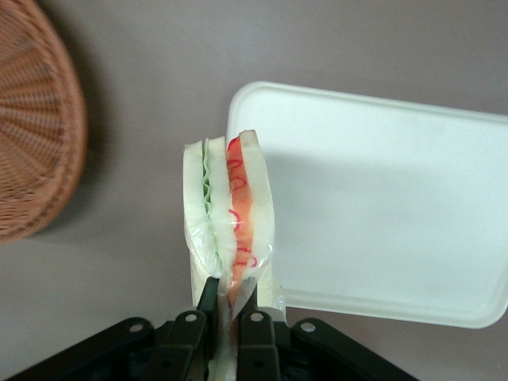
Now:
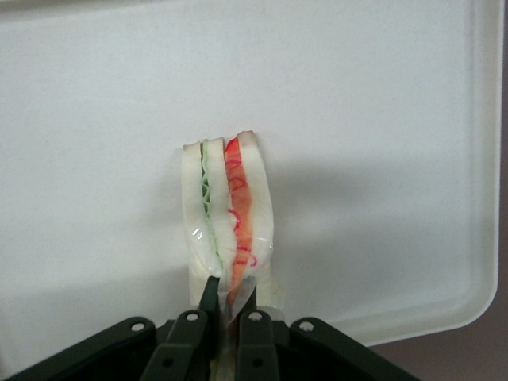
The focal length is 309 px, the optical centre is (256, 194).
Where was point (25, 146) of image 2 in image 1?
[288, 161]
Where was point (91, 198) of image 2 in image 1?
[309, 198]
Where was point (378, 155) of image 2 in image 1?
[469, 223]
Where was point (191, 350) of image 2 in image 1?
on the gripper
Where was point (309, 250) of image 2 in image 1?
[409, 261]
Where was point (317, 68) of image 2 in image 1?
[458, 168]
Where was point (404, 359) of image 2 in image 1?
[433, 338]
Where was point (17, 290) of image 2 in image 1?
hidden
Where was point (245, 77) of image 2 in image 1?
[418, 161]
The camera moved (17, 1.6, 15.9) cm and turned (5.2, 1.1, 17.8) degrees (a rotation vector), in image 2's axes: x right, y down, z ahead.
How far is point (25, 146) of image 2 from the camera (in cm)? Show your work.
Same point in image 1: (288, 161)
Lens distortion: small
Corrected for the turn = (288, 161) rotated by (-5.2, -1.1, -17.8) degrees = (275, 182)
Disparity in x = 275 − 25 = 250 px
Pixels from centre = 275 − 256 = 19 px
Depth = (focal length × move right − pixels from centre × move ahead) / disparity = (309 × 17 − 19 × 15.9) / 250 = (5253 − 302.1) / 250 = 4950.9 / 250 = 19.8 cm
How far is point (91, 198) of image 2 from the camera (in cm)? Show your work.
Same point in image 1: (309, 198)
Lens distortion: small
Corrected for the turn = (309, 198) rotated by (-5.2, -1.1, -17.8) degrees = (306, 210)
Disparity in x = 306 − 91 = 215 px
Pixels from centre = 306 − 256 = 50 px
Depth = (focal length × move right − pixels from centre × move ahead) / disparity = (309 × 17 − 50 × 15.9) / 215 = (5253 − 795) / 215 = 4458 / 215 = 20.7 cm
